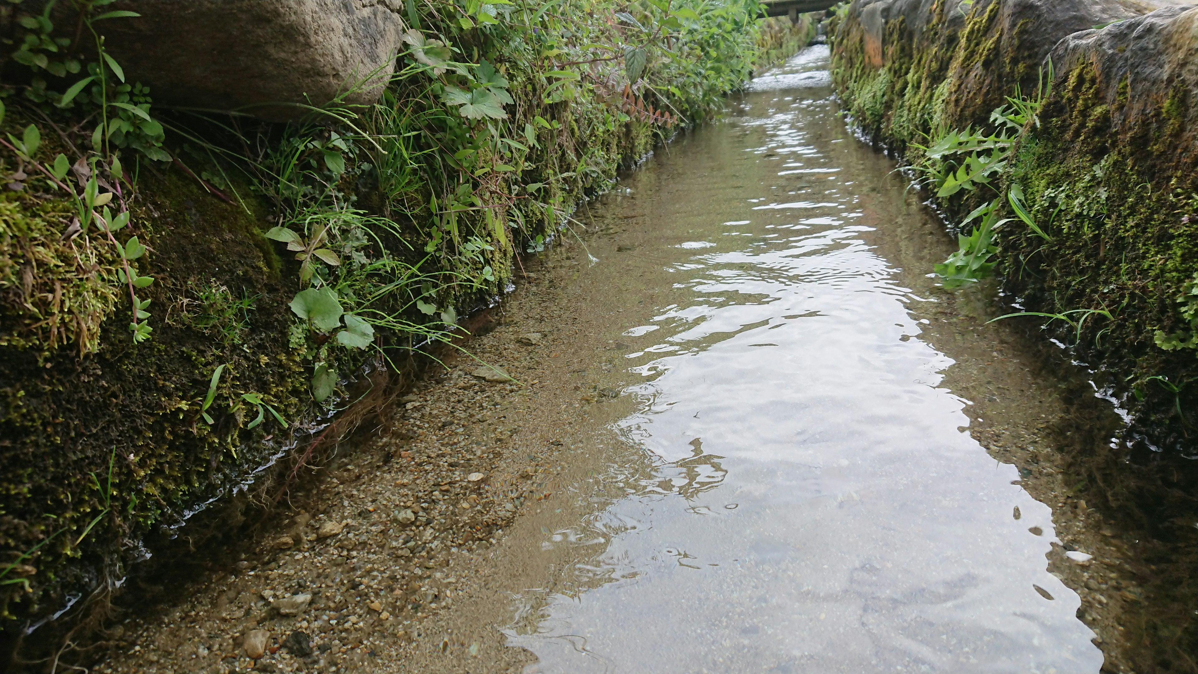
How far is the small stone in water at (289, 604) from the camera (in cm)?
53.5
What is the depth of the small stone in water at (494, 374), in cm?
81.8
